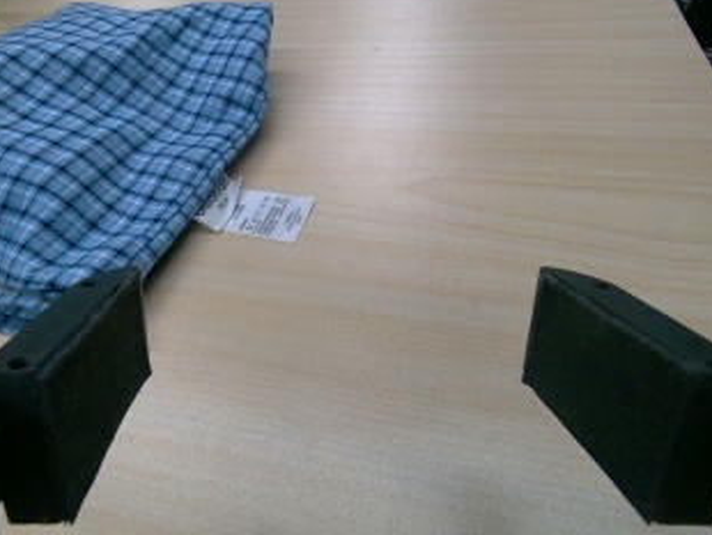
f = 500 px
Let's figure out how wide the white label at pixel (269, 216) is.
2.9 centimeters
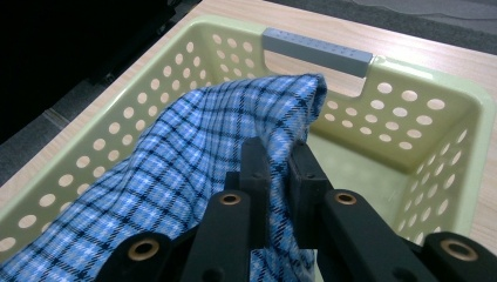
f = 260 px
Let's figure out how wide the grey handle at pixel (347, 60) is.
1.4 centimeters
